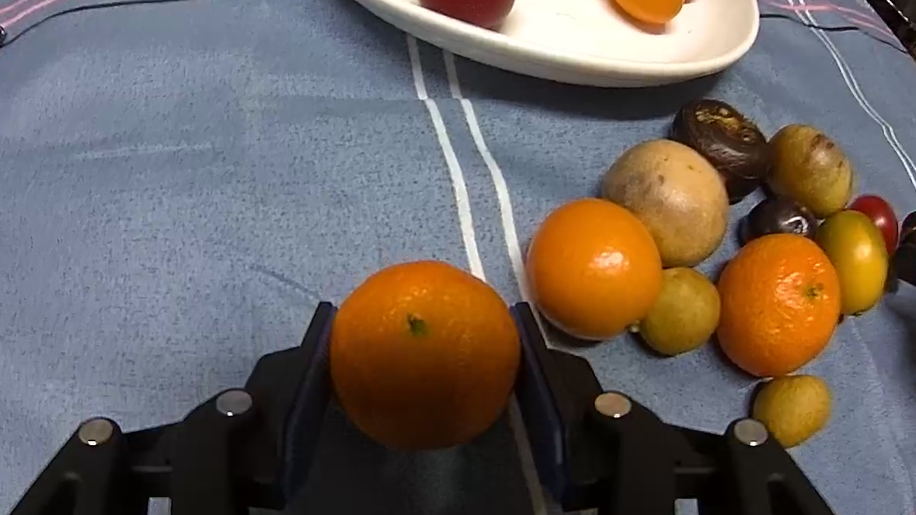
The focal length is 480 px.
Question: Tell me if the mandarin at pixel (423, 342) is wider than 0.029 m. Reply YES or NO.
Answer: YES

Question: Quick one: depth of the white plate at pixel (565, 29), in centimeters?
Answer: 20.2 cm

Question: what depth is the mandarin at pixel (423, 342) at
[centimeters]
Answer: 9.2 cm

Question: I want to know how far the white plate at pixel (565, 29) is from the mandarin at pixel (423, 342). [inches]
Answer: 6.5 in

